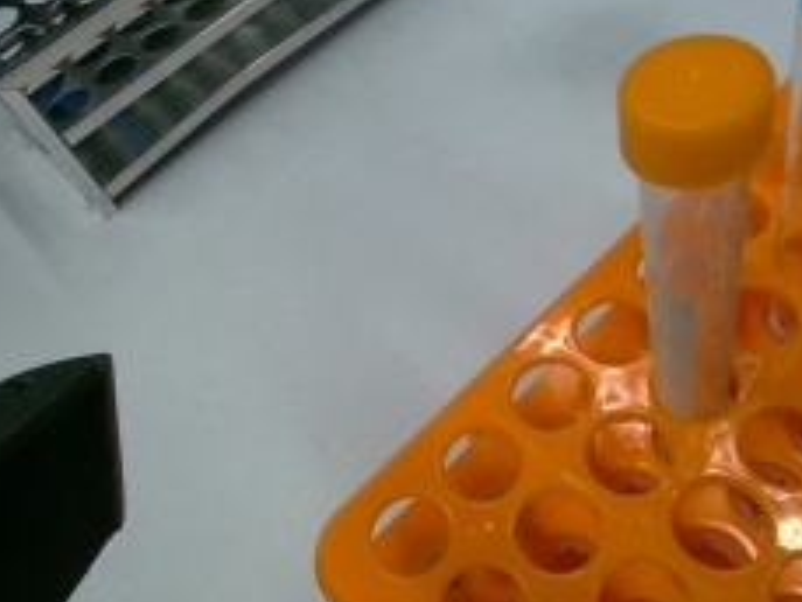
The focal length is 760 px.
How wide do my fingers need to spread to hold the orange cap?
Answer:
1.9 cm
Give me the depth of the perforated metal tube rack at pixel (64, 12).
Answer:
28.6 cm
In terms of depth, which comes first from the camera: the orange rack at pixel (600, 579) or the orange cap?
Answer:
The orange cap
